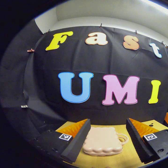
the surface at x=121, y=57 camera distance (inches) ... 24
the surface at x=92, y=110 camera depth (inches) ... 27
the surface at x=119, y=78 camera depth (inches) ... 24
